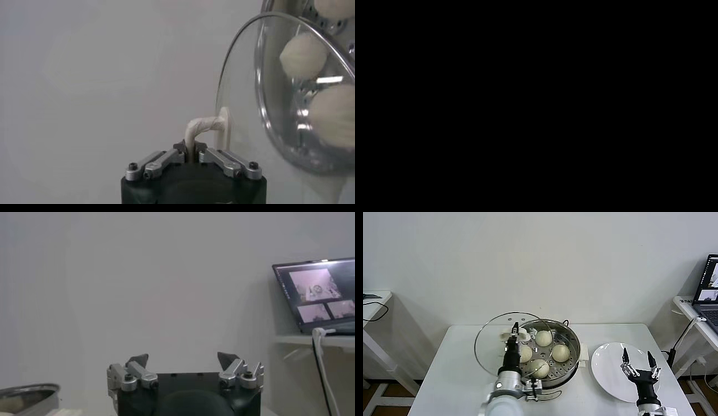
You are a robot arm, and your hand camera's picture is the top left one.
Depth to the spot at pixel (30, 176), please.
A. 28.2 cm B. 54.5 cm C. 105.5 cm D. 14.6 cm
B.
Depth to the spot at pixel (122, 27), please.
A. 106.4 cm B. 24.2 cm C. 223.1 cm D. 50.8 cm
D.
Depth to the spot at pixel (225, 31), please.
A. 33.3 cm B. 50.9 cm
B.
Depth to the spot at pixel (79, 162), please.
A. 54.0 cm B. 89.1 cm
A.
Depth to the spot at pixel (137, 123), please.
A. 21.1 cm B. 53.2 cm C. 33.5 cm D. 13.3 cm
B.
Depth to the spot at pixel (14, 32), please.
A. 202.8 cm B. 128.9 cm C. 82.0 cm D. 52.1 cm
D.
